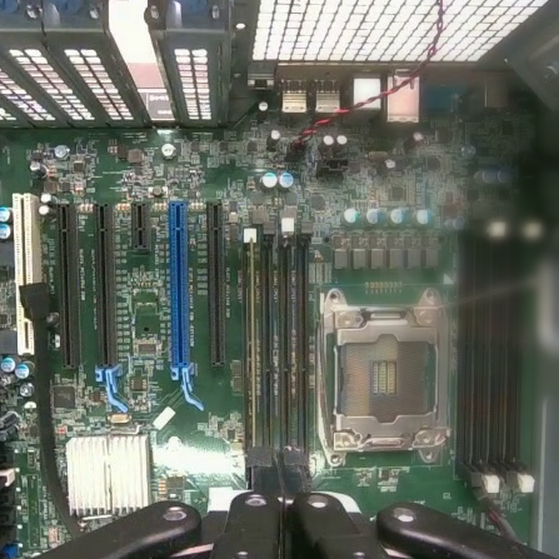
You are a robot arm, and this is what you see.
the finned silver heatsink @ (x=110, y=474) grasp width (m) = 0.046
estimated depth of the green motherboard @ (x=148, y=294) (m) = 0.279
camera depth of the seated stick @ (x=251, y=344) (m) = 0.281
